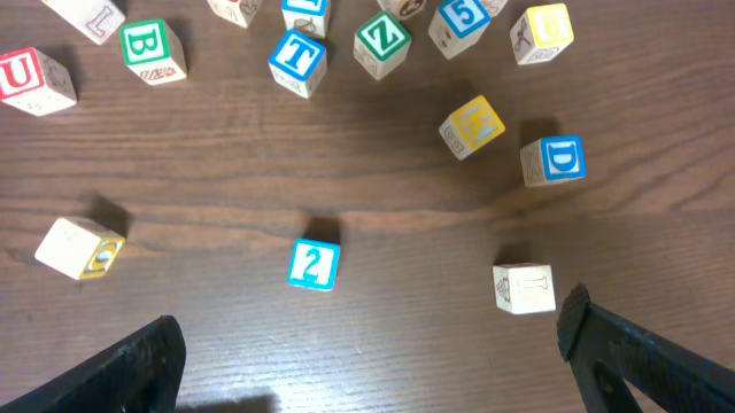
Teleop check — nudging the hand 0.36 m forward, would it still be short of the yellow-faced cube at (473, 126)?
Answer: no
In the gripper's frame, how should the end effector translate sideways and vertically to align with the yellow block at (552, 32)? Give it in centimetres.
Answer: right: 13.7 cm and up: 7.4 cm
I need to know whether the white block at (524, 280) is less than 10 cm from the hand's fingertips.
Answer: no
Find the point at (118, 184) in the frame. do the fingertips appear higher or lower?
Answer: lower
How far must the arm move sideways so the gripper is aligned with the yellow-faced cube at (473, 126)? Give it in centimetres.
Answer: right: 7.5 cm
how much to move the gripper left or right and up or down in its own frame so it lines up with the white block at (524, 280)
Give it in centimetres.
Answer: right: 10.7 cm and down: 7.9 cm
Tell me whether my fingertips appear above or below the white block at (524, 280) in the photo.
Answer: below
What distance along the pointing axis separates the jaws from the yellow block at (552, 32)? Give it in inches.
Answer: 9.0 in
